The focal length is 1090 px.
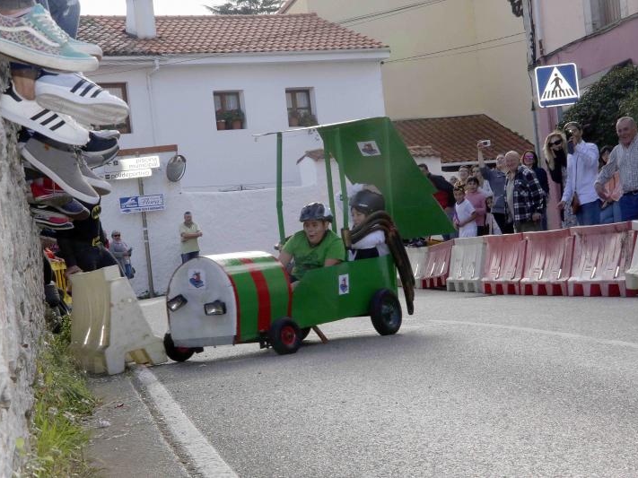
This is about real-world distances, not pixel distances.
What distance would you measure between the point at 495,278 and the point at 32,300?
10.1 meters

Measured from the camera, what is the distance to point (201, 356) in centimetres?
1111

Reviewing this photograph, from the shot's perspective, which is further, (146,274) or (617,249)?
(146,274)

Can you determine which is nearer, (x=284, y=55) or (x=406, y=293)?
(x=406, y=293)

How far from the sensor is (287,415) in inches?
275

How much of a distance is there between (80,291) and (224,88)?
28154 mm

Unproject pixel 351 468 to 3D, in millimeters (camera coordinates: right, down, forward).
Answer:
(161, 1145, 5417)

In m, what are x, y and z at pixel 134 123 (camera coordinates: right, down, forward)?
(-6.07, -3.80, 35.60)

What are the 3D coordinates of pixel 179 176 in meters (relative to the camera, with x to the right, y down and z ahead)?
(-3.86, -1.74, 30.12)

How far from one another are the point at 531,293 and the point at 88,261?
6.74 m

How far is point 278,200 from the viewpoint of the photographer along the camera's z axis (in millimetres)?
12510

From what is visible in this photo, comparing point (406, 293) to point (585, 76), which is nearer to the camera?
point (406, 293)

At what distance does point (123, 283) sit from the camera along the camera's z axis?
9.94 meters

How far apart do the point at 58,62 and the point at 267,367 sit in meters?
3.81

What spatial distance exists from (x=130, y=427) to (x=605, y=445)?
308cm

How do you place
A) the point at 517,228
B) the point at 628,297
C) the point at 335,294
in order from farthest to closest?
the point at 517,228, the point at 628,297, the point at 335,294

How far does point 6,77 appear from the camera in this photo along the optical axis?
22.3ft

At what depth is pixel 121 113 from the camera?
7169 mm

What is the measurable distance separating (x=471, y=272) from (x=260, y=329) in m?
7.75

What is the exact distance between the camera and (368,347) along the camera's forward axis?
10266mm

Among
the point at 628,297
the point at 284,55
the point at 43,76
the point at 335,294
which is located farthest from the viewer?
the point at 284,55

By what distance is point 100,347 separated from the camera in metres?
9.77

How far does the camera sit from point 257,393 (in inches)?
315
